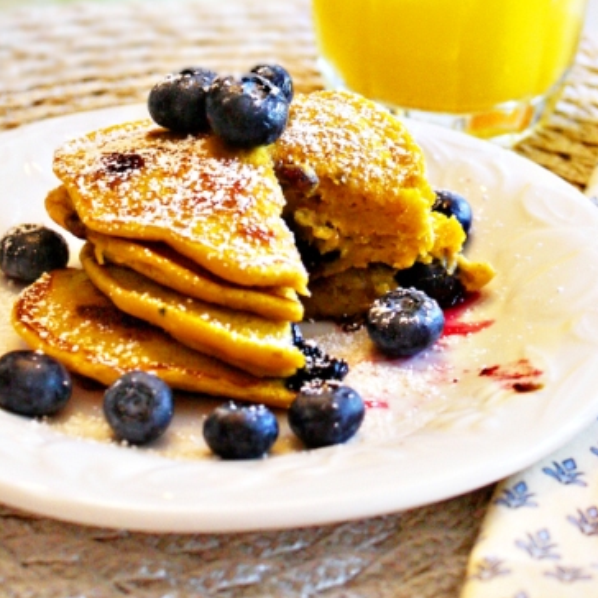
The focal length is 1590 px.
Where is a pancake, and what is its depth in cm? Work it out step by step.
Pixel: (124, 344)
Endpoints: (18, 301), (288, 403)
Span in the image = sqrt((288 - 18)^2 + (403 - 301)^2) = 289 px
Actual span ≈ 6.0 cm
Distance = focal length * actual span / span in the image = 1590 * 6.0 / 289 = 33.0 cm
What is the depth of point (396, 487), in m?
0.282
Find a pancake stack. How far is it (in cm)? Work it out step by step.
Pixel: (232, 247)
Endpoints: (15, 306), (432, 191)
Span in the image = sqrt((432 - 15)^2 + (306 - 191)^2) = 433 px
Actual span ≈ 9.2 cm
Distance = focal length * actual span / span in the image = 1590 * 9.2 / 433 = 33.8 cm
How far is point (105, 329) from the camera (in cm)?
33.3
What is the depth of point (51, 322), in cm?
33.2
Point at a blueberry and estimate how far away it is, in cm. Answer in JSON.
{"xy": [30, 383], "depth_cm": 30.9}
